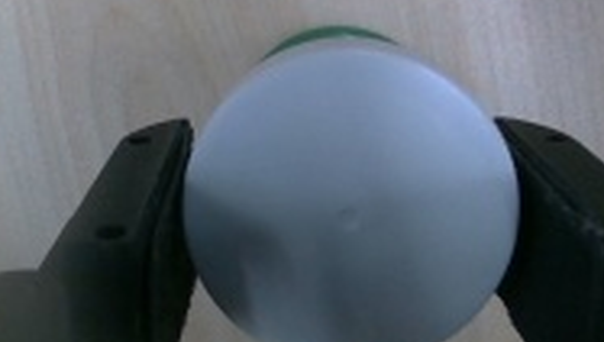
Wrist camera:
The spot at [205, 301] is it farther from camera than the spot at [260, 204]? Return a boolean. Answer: true
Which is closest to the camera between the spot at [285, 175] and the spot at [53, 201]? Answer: the spot at [285, 175]
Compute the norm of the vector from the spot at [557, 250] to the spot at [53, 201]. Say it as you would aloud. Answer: ten centimetres
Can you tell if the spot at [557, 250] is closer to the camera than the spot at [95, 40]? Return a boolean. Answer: true
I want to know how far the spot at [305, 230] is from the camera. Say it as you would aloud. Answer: eight centimetres
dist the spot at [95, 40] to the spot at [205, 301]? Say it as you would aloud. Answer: six centimetres
